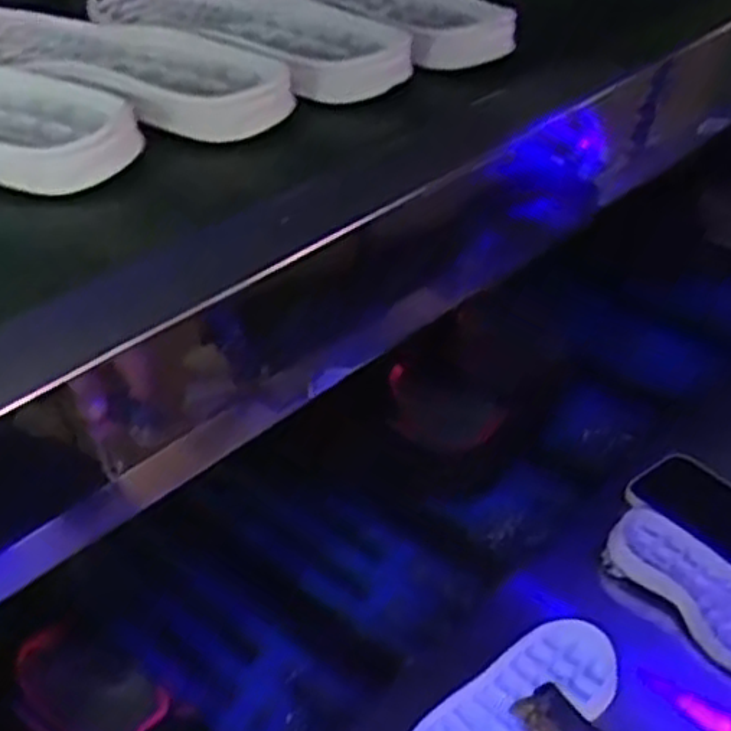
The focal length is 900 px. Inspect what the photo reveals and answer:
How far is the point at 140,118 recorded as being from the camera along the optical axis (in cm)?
48.6

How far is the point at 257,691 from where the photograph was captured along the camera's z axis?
64.4 cm

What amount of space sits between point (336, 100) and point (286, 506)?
368 mm

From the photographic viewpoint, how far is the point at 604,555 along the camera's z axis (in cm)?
70.4

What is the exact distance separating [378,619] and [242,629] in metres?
0.110

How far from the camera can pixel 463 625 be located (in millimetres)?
709

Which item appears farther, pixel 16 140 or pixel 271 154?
pixel 271 154

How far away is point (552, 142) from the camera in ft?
3.388

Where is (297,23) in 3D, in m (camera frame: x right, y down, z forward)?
(-0.045, -0.219, 0.606)

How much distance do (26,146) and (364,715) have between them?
0.452m

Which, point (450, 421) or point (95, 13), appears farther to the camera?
point (450, 421)

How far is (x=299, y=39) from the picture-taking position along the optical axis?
23.13 inches

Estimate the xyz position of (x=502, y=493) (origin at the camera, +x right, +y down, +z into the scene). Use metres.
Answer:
(0.118, 0.112, 0.788)

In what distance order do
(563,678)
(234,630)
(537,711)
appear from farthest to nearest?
(234,630), (563,678), (537,711)

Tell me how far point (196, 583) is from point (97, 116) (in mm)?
380

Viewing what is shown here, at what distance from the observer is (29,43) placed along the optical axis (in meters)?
0.601

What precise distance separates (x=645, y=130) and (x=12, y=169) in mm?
1001

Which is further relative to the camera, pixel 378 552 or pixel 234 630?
pixel 378 552

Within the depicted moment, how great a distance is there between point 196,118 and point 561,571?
0.487 m

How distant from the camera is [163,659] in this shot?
645mm

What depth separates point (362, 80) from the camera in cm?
53.2

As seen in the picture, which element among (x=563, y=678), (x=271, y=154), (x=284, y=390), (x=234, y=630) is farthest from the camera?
(x=284, y=390)

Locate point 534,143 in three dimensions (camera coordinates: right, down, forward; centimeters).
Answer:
(18.3, -24.1, 104.3)
